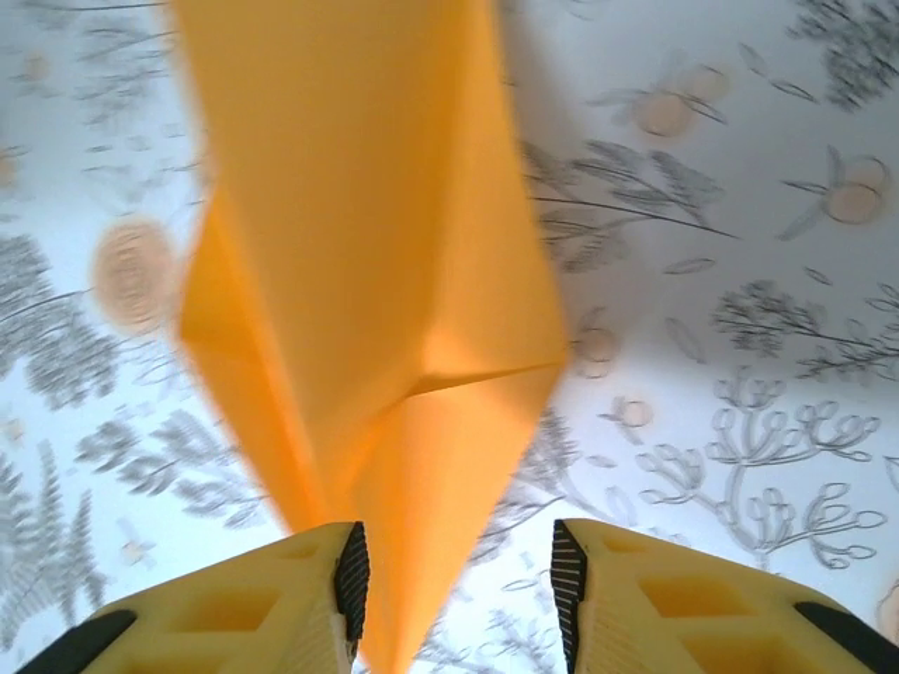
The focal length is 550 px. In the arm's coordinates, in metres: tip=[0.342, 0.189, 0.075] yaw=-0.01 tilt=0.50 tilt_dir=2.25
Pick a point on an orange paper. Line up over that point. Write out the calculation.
Orange paper: pixel (354, 427)
Where the gripper would land: (531, 452)
Gap right in the picture ≈ -0.043 m
Gap up in the picture ≈ 0.009 m
Picture right, in the arm's axes = (cos(yaw), sin(yaw)) = (cos(-0.01), sin(-0.01)) = (1.000, -0.010)
Picture up, in the arm's axes = (-sin(yaw), cos(yaw)) = (0.010, 1.000)
Move = gap right × picture right + gap up × picture up = -0.043 × (1.000, -0.010) + 0.009 × (0.010, 1.000) = (-0.043, 0.009) m
Target = tip + move = (0.342, 0.189) + (-0.043, 0.009) = (0.299, 0.198) m
Distance to move = √((-0.043)² + 0.009²) = 0.044 m
Lined up before the move (within 0.02 m)? 0.044 ≥ 0.02, so no
